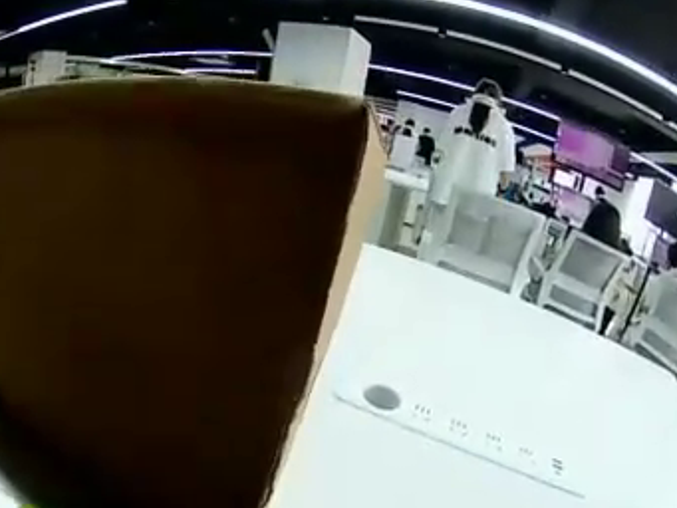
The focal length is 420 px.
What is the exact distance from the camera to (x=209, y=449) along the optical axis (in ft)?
0.448

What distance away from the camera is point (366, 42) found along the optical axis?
18.039 ft

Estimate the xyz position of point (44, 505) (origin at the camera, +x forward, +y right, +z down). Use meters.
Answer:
(0.136, -0.136, 0.117)

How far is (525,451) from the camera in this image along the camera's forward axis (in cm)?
38.1

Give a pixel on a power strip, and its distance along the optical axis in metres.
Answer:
(467, 427), 0.400 metres

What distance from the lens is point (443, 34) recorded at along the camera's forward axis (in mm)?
4837

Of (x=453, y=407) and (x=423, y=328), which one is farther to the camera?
(x=423, y=328)

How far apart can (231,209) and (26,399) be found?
165mm

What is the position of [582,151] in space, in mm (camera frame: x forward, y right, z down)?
(2790, 1906, -857)

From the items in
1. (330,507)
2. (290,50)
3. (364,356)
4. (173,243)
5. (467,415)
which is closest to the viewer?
(173,243)

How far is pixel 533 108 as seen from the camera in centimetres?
580.7

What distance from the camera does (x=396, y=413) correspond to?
1.297 ft

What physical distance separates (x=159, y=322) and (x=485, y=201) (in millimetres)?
1938

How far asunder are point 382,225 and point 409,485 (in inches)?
115.73

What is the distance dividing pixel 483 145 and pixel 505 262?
2.863ft

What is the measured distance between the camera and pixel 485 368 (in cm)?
54.1

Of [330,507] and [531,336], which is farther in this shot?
[531,336]

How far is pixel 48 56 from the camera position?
4.830 m
